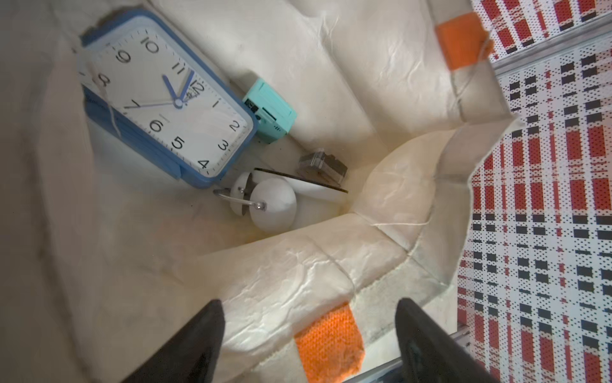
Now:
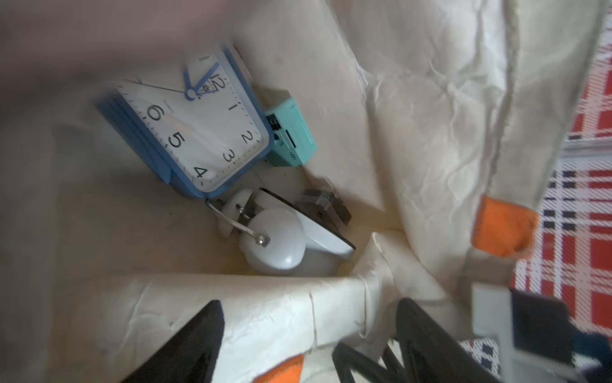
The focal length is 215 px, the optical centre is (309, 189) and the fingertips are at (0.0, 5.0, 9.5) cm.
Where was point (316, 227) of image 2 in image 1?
[305, 185]
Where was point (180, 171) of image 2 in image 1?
[188, 166]
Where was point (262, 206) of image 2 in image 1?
[257, 182]
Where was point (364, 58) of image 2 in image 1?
[306, 6]
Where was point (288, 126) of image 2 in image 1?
[264, 103]
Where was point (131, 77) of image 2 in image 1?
[129, 102]
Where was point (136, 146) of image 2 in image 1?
[149, 155]
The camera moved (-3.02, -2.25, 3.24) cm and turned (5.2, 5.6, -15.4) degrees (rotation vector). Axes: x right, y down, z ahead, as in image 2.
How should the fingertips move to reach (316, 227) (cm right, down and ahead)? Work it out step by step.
Same point in image 1: (305, 185)
Lens distortion: small
Corrected for the turn = (305, 185) rotated by (-5.2, -5.6, 15.4) degrees = (283, 201)
Shift in x = 283 - 316 = -33 px
Pixels from centre = 283 - 309 = -26 px
Depth = (focal length * move right - pixels from centre * move ahead) / shift = (215 * (-3.02) - (-26) * 3.24) / (-33) = (-649.3 - (-84.24)) / (-33) = -565.06 / (-33) = 17.1 cm
Right of the camera = (x - centre x) * depth / focal length = (316 - 309) * 17.1 / 215 = 0.6 cm
Down from the camera = (y - centre y) * depth / focal length = (227 - 189) * 17.1 / 215 = 3.0 cm
Offset = (right, down, depth) - fingertips = (0.6, 3.0, 17.1) - (0.0, 5.0, 9.5) = (0.6, -2.0, 7.6) cm
Would closing now pinch that exact spot? no
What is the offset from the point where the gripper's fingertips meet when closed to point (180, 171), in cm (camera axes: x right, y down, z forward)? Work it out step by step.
Same point in image 1: (188, 166)
Lens distortion: small
Corrected for the turn = (188, 166) rotated by (-5.2, -5.6, 15.4) degrees = (169, 149)
Shift in y = 149 - 171 = -22 px
Pixels from centre = 149 - 189 = -40 px
Depth = (focal length * move down - pixels from centre * move ahead) / shift = (215 * (-2.25) - (-40) * 3.24) / (-22) = (-483.75 - (-129.6)) / (-22) = -354.15 / (-22) = 16.1 cm
Right of the camera = (x - centre x) * depth / focal length = (180 - 309) * 16.1 / 215 = -9.7 cm
Down from the camera = (y - centre y) * depth / focal length = (171 - 189) * 16.1 / 215 = -1.3 cm
Offset = (right, down, depth) - fingertips = (-9.7, -1.3, 16.1) - (0.0, 5.0, 9.5) = (-9.7, -6.3, 6.6) cm
Would closing now pinch that exact spot? no
